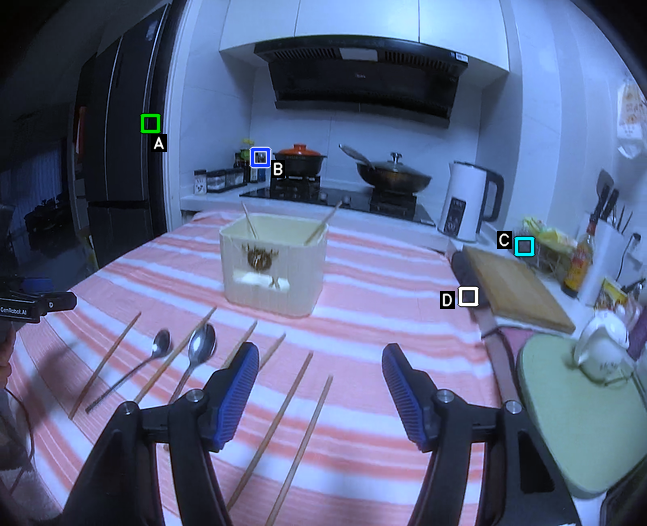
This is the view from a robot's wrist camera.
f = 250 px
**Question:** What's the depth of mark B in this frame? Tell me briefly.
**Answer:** I'd say 1215 mm.

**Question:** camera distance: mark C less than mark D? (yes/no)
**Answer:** No.

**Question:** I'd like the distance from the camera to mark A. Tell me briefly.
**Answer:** The camera is 676 mm from mark A.

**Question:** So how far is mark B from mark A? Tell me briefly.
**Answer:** Estimated: 649 mm.

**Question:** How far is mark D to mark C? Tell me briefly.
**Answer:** Estimated: 399 mm.

